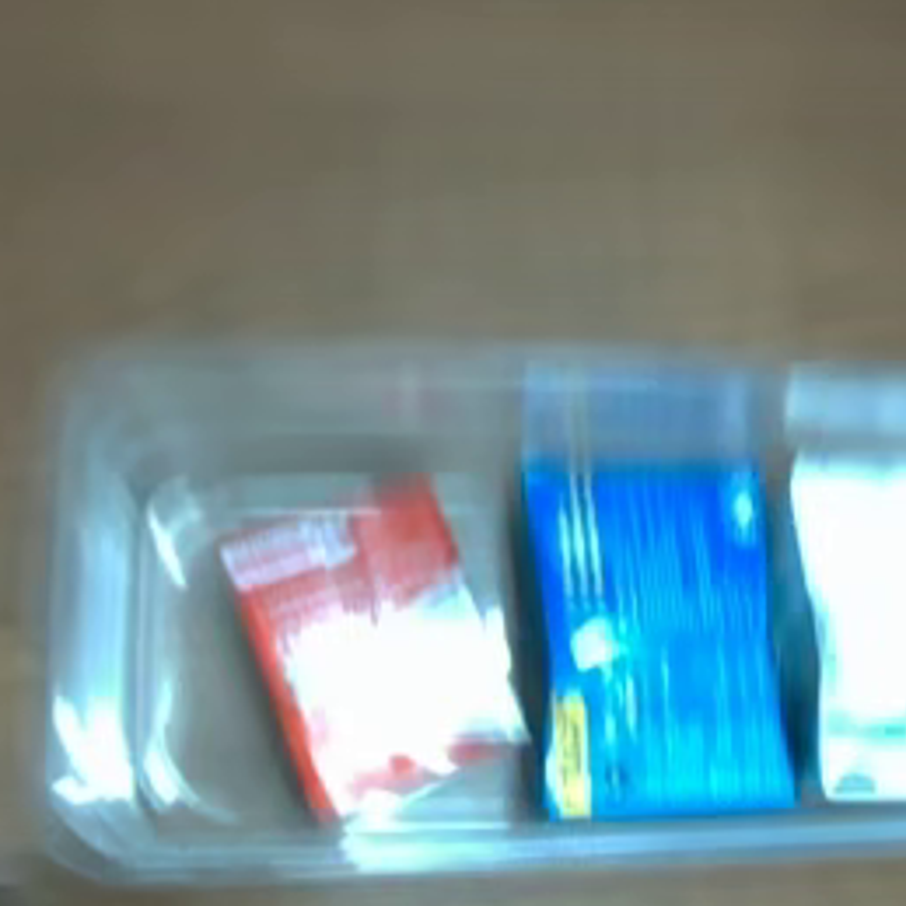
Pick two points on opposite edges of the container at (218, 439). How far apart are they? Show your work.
True size ≈ 18.2 cm
Edge pixels: (633, 355), (633, 862)
Apparent size = 862 - 355 = 507 px
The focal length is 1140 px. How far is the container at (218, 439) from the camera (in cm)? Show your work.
Distance = focal length * true size / apparent size = 1140 * 18.2 / 507 = 40.9 cm
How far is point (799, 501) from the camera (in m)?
0.373
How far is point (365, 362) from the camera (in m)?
0.407
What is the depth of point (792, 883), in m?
0.389
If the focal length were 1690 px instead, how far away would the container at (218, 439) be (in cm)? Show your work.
Distance = focal length * true size / apparent size = 1690 * 18.2 / 507 = 60.7 cm
